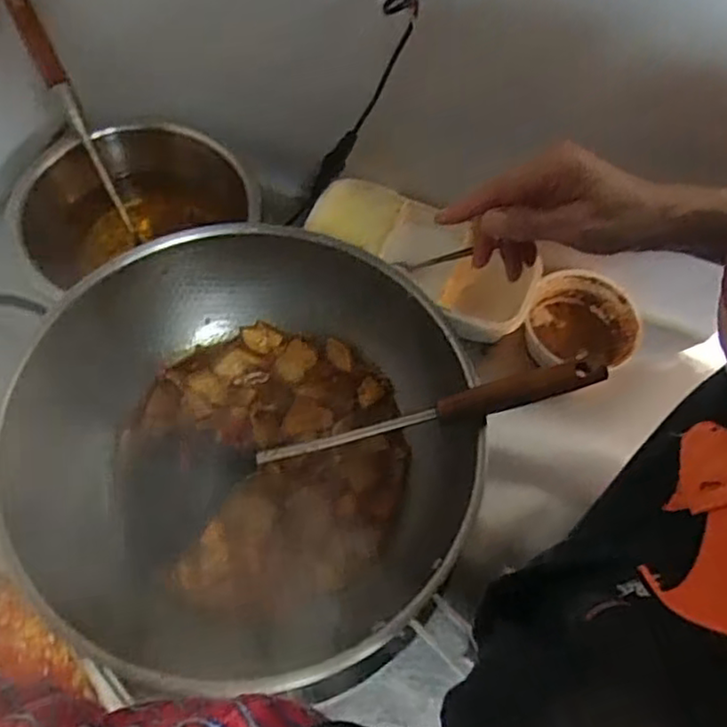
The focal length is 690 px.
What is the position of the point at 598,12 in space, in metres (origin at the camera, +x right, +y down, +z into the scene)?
(0.170, -0.253, 0.495)

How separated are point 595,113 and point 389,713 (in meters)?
0.52

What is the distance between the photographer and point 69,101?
0.66m

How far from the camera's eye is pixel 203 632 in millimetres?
471

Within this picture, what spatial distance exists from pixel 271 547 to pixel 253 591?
0.03m

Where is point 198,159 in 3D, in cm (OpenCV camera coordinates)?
(-17.4, -21.5, 72.3)

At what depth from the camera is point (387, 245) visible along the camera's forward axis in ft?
2.35

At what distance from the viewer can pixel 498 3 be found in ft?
1.62

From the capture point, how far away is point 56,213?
0.70m

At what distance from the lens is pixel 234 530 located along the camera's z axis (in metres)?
0.51

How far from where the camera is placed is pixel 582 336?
728mm

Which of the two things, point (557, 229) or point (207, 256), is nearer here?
point (557, 229)

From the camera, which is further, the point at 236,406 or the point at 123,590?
the point at 236,406

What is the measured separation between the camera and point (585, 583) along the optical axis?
28.7 cm

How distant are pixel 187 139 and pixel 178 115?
5.9 centimetres

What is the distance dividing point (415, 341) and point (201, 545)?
0.822 ft

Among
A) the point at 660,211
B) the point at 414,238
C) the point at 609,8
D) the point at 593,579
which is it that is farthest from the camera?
the point at 414,238

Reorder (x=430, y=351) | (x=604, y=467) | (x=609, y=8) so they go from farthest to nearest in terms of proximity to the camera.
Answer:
(x=604, y=467), (x=430, y=351), (x=609, y=8)

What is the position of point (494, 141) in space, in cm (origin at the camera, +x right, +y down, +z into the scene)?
(11.3, -19.0, 58.9)

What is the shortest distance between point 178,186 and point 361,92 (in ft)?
0.73

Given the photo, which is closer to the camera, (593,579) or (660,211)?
(593,579)

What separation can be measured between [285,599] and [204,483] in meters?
0.10

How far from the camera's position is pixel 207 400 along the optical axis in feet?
1.81
